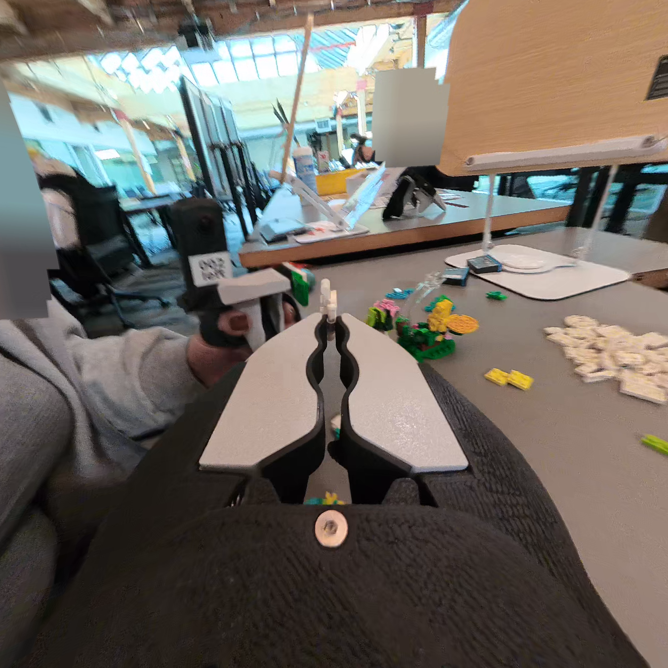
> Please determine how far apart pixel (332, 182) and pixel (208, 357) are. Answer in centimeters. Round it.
152
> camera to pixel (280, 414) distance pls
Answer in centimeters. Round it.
8
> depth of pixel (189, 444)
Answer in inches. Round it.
3
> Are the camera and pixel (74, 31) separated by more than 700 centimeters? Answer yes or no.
no
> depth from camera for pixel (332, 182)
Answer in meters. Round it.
1.52
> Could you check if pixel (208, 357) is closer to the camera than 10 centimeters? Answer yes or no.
no
